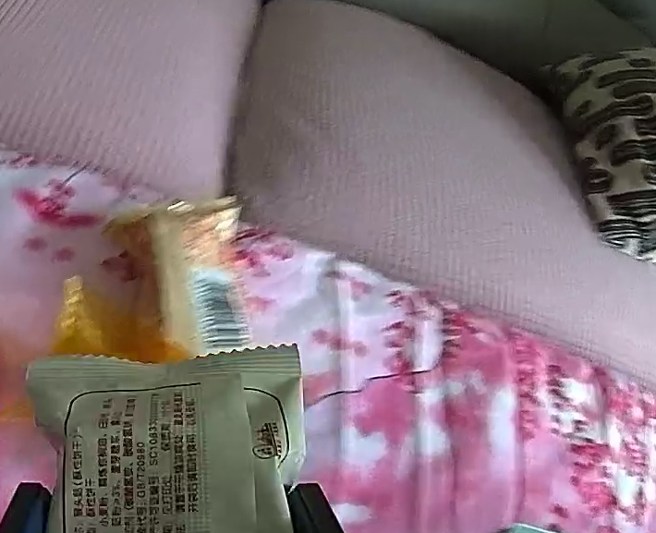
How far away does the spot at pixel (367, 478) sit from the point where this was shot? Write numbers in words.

Twenty-five centimetres.

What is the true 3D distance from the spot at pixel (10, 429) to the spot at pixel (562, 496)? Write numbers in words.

Thirty centimetres.

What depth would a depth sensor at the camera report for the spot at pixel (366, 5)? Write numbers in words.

Seventy-nine centimetres.

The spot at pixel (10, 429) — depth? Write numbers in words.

Nineteen centimetres.

